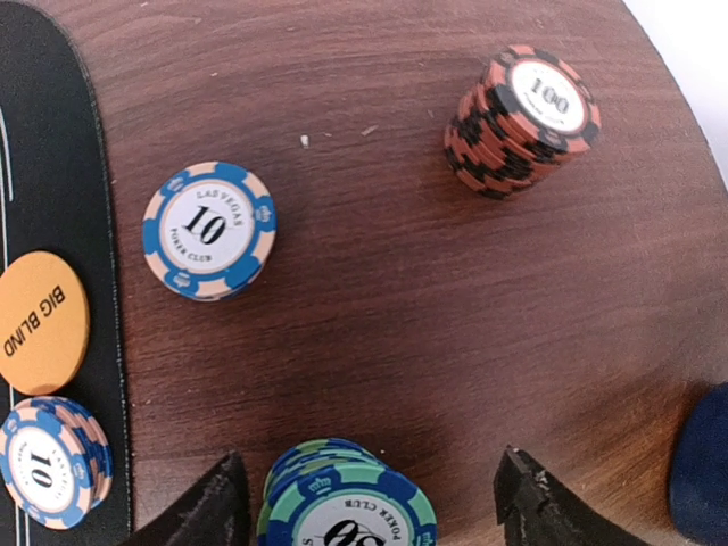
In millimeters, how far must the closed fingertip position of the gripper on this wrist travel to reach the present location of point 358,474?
18

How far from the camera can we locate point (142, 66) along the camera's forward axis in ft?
0.414

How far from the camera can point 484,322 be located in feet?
0.409

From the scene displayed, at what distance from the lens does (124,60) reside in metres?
0.126

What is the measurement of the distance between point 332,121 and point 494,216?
68 millimetres

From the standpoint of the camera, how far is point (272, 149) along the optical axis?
126 mm

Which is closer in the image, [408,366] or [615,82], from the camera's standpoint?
[408,366]

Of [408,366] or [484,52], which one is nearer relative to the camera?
[408,366]

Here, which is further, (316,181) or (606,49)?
(606,49)

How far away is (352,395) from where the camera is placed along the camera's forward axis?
0.372 ft

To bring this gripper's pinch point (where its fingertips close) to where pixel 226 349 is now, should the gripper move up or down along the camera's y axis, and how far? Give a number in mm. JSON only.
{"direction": "up", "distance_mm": 30}

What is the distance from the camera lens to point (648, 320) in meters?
0.136

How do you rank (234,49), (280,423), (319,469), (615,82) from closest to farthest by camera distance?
(319,469) < (280,423) < (234,49) < (615,82)

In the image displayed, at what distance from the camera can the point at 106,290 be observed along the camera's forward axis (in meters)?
0.105

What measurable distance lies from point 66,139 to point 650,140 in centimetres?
27.4

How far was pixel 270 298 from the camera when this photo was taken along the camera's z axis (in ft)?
0.380

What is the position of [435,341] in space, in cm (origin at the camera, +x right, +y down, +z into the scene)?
(2.1, 2.3, 12.1)

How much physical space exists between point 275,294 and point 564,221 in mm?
111

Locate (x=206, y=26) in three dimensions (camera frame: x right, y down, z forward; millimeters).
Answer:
(-71, -106, 135)

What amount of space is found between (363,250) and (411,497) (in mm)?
75

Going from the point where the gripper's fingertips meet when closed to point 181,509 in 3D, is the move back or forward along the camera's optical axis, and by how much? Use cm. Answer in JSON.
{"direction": "back", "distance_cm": 3.0}

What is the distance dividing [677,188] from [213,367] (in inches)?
9.04

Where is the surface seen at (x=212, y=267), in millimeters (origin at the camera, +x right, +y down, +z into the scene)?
(-42, -1, 98)

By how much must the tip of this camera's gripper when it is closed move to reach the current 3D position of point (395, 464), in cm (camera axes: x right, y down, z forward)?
(0.6, 0.6, 1.8)

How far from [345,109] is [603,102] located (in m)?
0.133

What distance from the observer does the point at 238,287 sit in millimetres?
99

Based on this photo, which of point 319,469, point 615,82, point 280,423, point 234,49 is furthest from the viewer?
point 615,82
